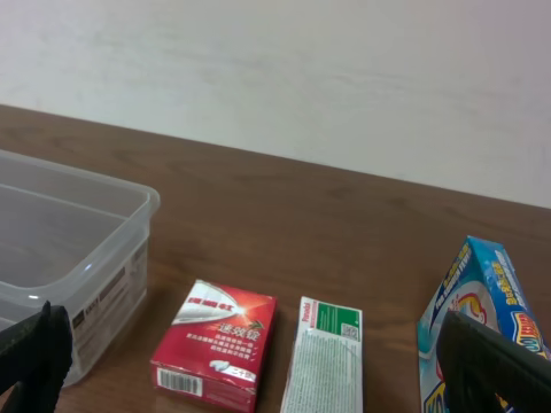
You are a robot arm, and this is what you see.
The 3D distance between the spot at (162, 216) and the spot at (501, 39) comes to 19.2 inches.
In this photo, of the spot at (189, 267) and the spot at (162, 216), the one closer to the camera is the spot at (189, 267).
The distance between the lens and the spot at (530, 365) is 2.8 inches.
From the camera, the spot at (501, 39) is more distant than the spot at (256, 234) by 2.7 inches.
From the lens, the spot at (124, 100) is about 24.3 inches away.
The depth of the spot at (541, 302) is 15.6 inches.
